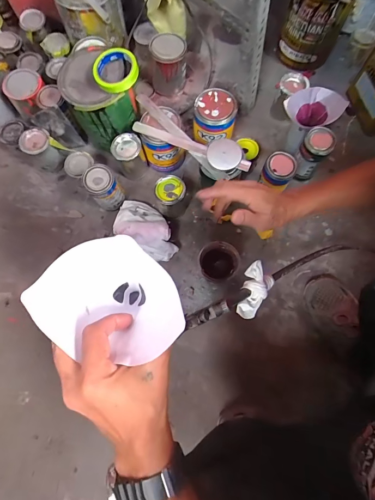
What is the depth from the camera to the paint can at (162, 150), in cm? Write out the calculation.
Opposite edges: (160, 106), (168, 172)
Physical size parallel to the image plane ≈ 17.4 cm
Apparent size = √((168 - 160)² + (172 - 106)²) = 66 px
Focal length ≈ 300 px
Distance = focal length · physical size / apparent size = 300 · 17.4 / 66 = 79.1 cm
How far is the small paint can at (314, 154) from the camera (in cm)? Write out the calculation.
Opposite edges: (331, 131), (293, 178)
Physical size parallel to the image plane ≈ 14.9 cm
Apparent size = √((331 - 293)² + (178 - 131)²) = 60 px
Distance = focal length · physical size / apparent size = 300 · 14.9 / 60 = 74.5 cm
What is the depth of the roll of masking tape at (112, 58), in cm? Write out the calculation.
Opposite edges: (92, 70), (139, 70)
Physical size parallel to the image plane ≈ 10.2 cm
Apparent size = 139 - 92 = 47 px
Distance = focal length · physical size / apparent size = 300 · 10.2 / 47 = 65.1 cm
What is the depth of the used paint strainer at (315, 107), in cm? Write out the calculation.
Opposite edges: (284, 110), (348, 102)
Physical size parallel to the image plane ≈ 15.3 cm
Apparent size = √((348 - 284)² + (110 - 102)²) = 64 px
Distance = focal length · physical size / apparent size = 300 · 15.3 / 64 = 71.7 cm
